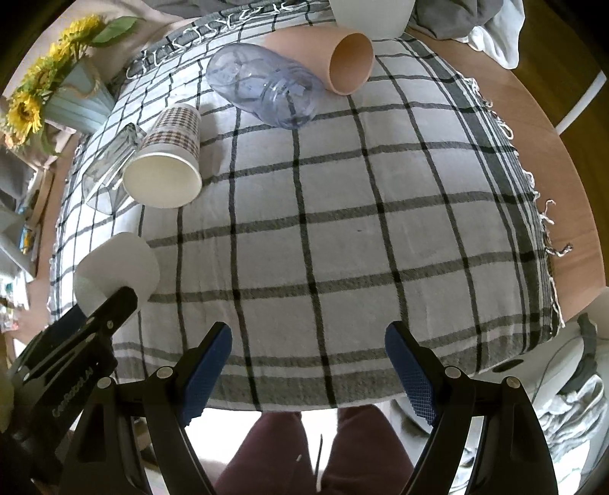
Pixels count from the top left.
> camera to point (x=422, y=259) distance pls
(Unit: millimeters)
about 160 millimeters
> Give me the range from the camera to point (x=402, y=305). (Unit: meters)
about 0.157 meters
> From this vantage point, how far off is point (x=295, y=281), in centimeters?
about 17.1 centimeters
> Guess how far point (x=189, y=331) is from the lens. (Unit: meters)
about 0.175 meters
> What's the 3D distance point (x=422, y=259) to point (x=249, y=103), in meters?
about 0.194 meters
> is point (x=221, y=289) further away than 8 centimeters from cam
yes
